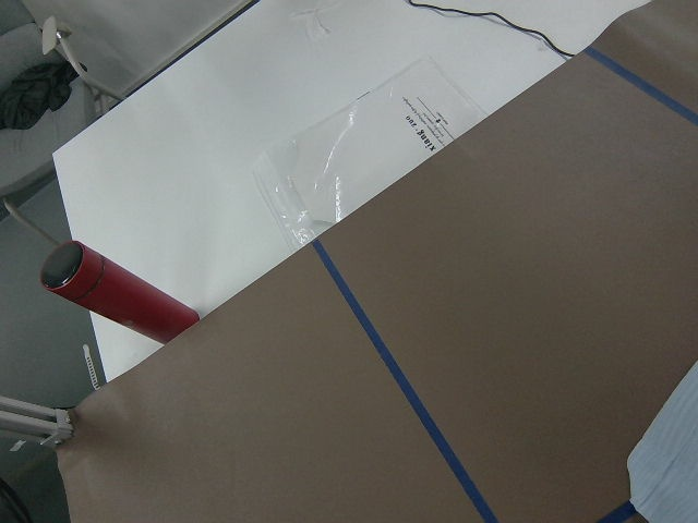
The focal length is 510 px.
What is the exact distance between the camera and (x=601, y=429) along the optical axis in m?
0.430

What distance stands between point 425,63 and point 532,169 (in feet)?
1.178

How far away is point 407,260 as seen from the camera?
565 mm

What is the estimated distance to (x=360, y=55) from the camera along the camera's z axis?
2.941 ft

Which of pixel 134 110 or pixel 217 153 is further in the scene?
pixel 134 110

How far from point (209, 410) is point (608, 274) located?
1.443 ft

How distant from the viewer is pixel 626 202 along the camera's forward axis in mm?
508

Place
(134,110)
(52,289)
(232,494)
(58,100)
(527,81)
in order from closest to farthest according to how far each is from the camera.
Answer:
(232,494), (52,289), (527,81), (134,110), (58,100)

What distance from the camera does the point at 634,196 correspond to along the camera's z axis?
509mm

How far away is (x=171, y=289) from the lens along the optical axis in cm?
80.4

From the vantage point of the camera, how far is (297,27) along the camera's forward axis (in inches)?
39.14

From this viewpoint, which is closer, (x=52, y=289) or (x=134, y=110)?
(x=52, y=289)

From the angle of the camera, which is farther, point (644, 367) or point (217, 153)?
point (217, 153)

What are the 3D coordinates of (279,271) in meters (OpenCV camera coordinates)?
(-0.085, 0.009, 0.619)

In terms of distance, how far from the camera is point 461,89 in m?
0.781

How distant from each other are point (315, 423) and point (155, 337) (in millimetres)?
301

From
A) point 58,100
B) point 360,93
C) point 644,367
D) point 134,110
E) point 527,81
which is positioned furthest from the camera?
point 58,100

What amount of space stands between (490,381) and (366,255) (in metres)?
0.198

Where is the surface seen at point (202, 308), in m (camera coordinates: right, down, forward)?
(-0.222, 0.067, 0.765)

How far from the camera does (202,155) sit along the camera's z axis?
92.3 centimetres

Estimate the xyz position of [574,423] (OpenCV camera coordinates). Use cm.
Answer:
(19.5, 13.8, 43.9)

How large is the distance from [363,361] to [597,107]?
1.257ft

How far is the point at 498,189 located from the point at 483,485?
0.307m
